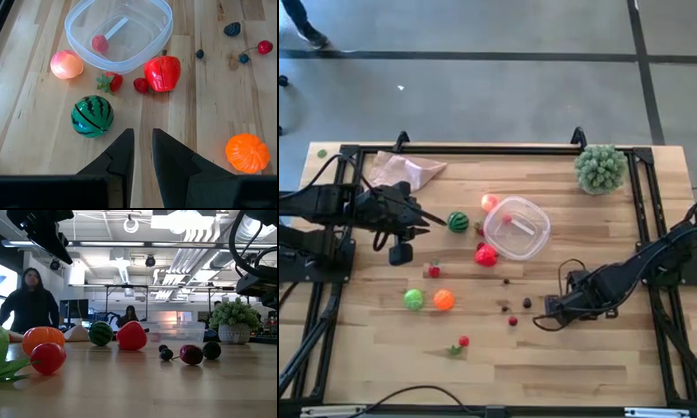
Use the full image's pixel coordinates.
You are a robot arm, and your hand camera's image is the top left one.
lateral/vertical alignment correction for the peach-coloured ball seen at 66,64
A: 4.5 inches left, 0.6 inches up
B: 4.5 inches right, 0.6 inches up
A: 4.5 inches left, 0.6 inches up

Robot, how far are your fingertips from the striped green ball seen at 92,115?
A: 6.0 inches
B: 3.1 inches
A: 6.0 inches

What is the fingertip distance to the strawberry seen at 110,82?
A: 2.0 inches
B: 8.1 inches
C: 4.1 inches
B: 8.1 inches

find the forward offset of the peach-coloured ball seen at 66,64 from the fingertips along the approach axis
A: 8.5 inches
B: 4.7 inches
A: 8.5 inches

